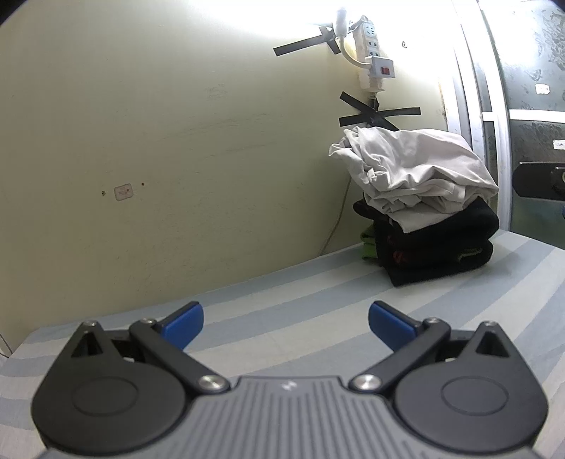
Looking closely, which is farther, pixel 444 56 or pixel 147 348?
pixel 444 56

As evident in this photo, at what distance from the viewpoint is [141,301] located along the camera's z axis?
43.4cm

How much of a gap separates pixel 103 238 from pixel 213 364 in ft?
1.002

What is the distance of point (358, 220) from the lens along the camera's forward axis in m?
0.536

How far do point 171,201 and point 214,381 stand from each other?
1.339 ft

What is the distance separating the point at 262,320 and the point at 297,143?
1.019 ft

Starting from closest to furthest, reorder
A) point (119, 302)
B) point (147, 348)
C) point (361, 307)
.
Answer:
1. point (147, 348)
2. point (361, 307)
3. point (119, 302)

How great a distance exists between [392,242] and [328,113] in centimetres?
27.5

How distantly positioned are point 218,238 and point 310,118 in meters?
0.279

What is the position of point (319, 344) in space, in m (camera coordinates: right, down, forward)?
(0.034, 0.116, 0.273)

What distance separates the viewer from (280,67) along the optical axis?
0.408m

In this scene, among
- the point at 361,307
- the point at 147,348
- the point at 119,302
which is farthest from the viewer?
the point at 119,302

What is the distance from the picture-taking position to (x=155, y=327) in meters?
0.089

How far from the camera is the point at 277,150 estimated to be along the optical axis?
1.471 ft

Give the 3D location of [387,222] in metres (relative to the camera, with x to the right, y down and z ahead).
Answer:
(0.157, -0.025, 0.394)

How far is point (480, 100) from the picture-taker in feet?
1.500

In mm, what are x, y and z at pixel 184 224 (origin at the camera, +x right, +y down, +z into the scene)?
(-178, -24, 430)

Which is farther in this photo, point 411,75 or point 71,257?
point 411,75

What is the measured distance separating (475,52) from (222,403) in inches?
30.10

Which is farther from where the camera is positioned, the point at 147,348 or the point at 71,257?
the point at 71,257

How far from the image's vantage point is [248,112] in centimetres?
41.4

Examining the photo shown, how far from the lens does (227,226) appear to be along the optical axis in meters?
0.456

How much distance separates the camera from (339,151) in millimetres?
389
